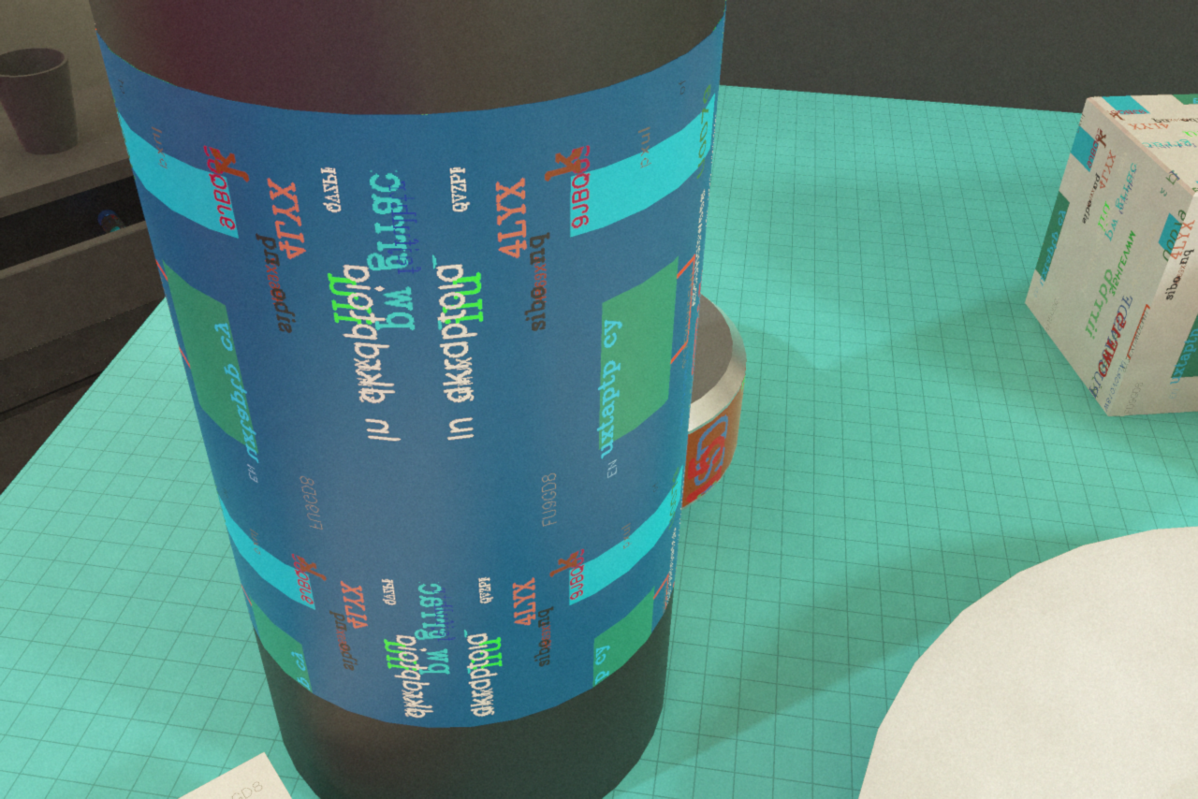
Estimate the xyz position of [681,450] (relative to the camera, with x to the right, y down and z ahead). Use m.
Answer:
(0.015, 0.009, 0.199)

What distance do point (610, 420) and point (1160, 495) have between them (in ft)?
0.681

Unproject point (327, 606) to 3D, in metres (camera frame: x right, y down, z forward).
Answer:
(-0.044, 0.034, 0.184)

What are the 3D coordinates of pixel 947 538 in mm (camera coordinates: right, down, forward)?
(91, 36, 294)

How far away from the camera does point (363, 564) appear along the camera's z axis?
0.572 ft

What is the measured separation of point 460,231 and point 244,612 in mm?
165

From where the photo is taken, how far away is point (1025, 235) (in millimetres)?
419

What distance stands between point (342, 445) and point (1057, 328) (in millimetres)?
274

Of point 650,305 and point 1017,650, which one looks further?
point 1017,650

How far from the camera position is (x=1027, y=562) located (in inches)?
11.33

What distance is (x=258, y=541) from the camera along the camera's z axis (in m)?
0.185

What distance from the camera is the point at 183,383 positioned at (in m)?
0.340

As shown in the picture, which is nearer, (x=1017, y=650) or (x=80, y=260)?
(x=1017, y=650)

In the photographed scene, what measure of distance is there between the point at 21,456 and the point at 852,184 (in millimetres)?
912

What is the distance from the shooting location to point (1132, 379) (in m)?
0.326

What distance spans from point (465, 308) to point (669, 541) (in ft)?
0.261

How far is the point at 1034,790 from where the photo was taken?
22.5cm

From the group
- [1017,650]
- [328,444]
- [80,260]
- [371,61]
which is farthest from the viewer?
[80,260]

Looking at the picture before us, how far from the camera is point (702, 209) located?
6.67 inches

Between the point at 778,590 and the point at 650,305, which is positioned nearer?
the point at 650,305

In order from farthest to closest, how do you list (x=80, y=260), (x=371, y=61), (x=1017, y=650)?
(x=80, y=260) → (x=1017, y=650) → (x=371, y=61)

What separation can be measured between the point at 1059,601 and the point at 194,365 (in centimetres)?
18.9

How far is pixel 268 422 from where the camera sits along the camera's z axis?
16.2 centimetres
